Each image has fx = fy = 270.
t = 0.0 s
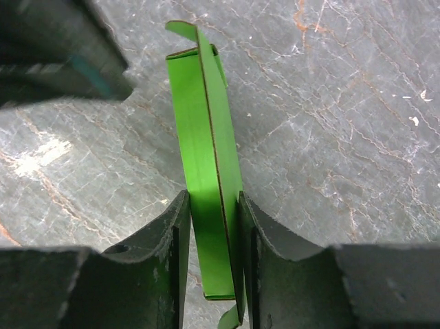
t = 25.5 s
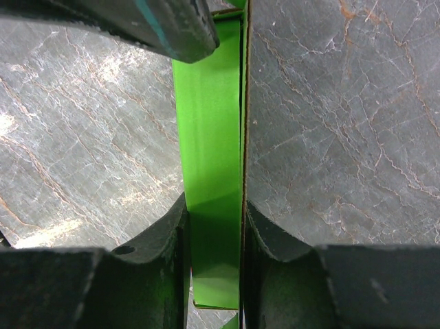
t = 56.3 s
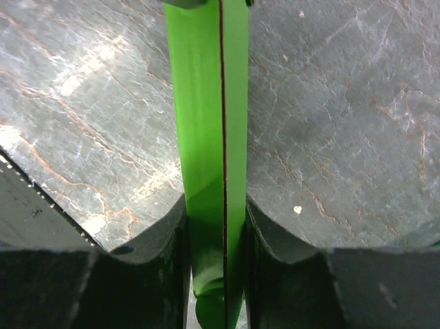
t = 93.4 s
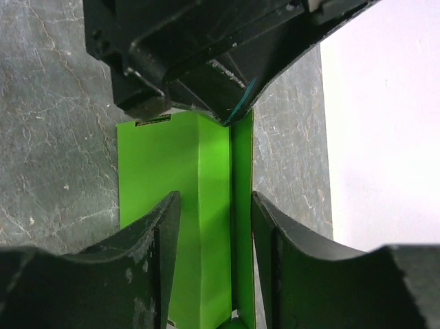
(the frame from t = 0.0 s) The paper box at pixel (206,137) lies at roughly 129 mm from the camera.
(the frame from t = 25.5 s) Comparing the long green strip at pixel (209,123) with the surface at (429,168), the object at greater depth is the surface at (429,168).
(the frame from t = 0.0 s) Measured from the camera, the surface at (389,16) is 235 mm away.
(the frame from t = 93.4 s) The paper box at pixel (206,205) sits 145 mm from the camera.
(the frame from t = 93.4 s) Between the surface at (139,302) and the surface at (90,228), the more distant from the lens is the surface at (90,228).
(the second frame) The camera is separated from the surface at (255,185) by 197 mm.
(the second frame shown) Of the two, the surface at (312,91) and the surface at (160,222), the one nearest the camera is the surface at (160,222).
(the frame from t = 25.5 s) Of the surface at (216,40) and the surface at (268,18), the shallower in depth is the surface at (216,40).
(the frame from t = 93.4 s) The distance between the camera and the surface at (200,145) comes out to 143 mm.
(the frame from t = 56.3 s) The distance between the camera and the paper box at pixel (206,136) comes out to 91 mm.
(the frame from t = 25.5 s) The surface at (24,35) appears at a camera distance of 173 mm.
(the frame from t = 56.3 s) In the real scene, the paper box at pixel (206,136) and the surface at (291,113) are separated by 110 mm, point to point.
